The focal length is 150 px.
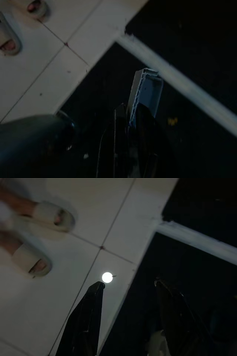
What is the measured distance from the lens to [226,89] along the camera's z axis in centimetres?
61.7

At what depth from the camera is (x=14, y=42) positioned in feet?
2.479

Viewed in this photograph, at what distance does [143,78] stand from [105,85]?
0.610m

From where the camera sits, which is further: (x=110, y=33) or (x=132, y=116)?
(x=110, y=33)

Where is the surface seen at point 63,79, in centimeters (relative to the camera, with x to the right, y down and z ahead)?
(-27.1, -3.6, 74.3)

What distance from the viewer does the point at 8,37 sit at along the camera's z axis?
2.418 ft

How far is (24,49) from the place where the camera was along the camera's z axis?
0.785 m

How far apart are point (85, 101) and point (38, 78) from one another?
287 mm

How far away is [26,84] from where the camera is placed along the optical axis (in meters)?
0.775

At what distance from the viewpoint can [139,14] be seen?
2.282 feet

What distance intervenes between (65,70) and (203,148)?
723mm

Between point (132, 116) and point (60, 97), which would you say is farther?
point (60, 97)

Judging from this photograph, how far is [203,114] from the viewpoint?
0.626 m

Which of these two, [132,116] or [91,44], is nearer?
[132,116]

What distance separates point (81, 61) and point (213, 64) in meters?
0.602

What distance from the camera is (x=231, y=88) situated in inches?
24.16

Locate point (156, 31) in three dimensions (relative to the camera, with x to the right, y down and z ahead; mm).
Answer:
(175, -253, 677)

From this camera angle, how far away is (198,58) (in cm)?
64.0

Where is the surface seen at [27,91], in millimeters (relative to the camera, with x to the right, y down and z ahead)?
(-477, 23, 775)

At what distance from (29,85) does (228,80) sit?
94.6 centimetres

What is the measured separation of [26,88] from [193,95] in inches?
32.14
